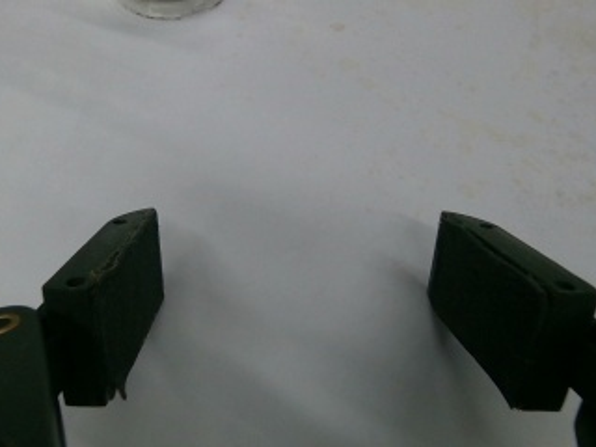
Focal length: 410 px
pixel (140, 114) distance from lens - 12.9 centimeters
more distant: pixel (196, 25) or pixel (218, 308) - pixel (196, 25)
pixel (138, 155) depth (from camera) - 12.2 centimeters
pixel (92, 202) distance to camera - 11.3 centimeters
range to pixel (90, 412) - 8.7 centimeters
